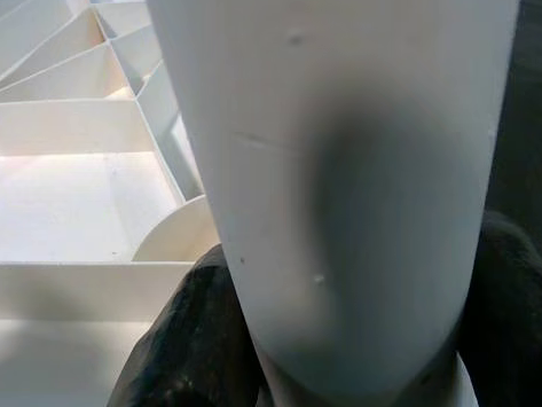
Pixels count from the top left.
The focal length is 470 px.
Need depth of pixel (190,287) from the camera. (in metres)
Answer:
Approximately 0.069 m.
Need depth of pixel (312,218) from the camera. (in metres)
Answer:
Approximately 0.052 m.
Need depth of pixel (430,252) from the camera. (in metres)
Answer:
Approximately 0.053 m.
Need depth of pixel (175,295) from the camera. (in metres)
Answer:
Approximately 0.070 m.
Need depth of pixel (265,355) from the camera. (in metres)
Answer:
Approximately 0.067 m.
